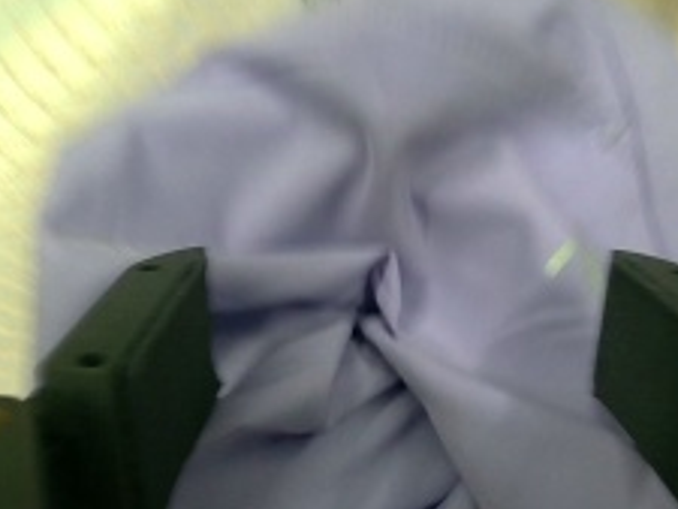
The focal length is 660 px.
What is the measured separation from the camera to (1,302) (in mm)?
200

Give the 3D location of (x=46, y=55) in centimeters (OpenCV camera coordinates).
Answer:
(-9.6, -6.5, 22.3)

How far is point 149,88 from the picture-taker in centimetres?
22.1

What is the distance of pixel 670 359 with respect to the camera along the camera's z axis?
0.09 meters

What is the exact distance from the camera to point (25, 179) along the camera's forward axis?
0.21 metres

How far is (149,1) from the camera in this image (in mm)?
228

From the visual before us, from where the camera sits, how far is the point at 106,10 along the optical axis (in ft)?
0.74

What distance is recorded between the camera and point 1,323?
19.8cm

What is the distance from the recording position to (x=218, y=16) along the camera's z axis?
229mm

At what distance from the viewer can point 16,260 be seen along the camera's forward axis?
0.20 meters

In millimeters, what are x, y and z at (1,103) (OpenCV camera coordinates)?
(-110, -49, 220)
